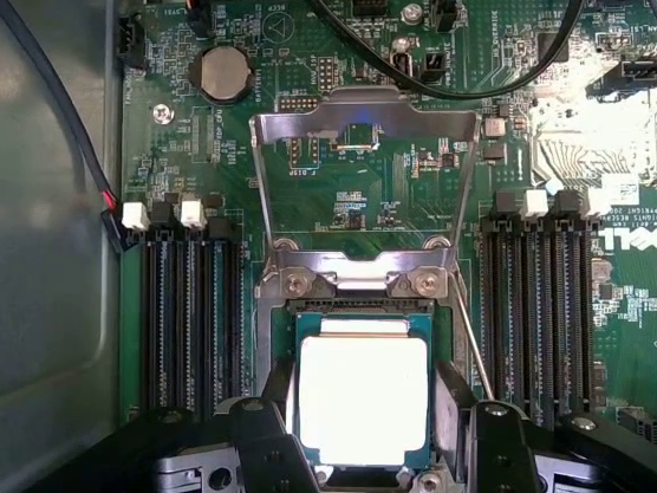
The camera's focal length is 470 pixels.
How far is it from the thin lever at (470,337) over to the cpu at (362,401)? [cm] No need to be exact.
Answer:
5 centimeters
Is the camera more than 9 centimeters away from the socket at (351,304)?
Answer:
yes
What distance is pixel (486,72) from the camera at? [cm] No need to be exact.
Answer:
17 centimeters
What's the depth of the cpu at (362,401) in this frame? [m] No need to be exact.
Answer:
0.14 meters
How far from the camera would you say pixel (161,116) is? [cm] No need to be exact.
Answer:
18 centimeters
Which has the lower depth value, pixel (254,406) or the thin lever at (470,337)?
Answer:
pixel (254,406)
